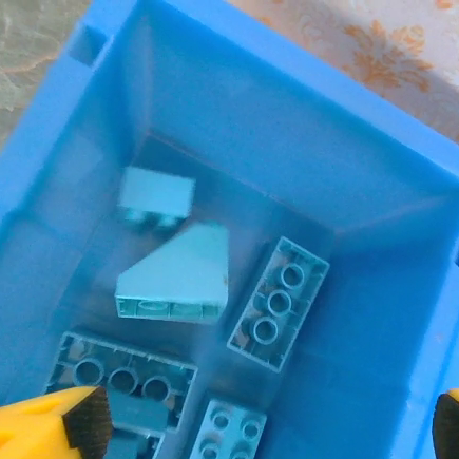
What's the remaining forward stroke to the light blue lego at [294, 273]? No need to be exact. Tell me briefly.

13 cm or so.

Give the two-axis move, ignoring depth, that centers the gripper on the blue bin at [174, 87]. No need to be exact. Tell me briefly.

Adjust 4 cm to the left and 6 cm up.

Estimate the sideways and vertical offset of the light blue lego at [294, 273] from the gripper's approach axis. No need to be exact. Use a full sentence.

Move the gripper 1 cm to the right and 4 cm down.

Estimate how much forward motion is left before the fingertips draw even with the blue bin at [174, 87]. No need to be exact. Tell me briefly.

11 cm or so.

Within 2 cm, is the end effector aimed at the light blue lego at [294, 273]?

nope

